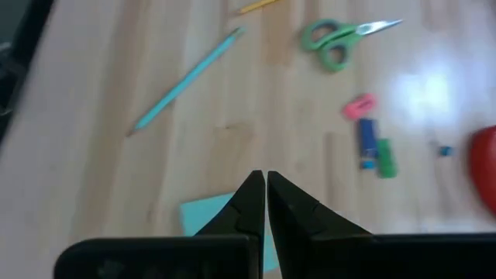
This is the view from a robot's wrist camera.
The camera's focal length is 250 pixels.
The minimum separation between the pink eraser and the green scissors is 1.7 in.
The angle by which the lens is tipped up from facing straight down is 22°.
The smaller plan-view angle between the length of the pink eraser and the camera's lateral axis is 32°.
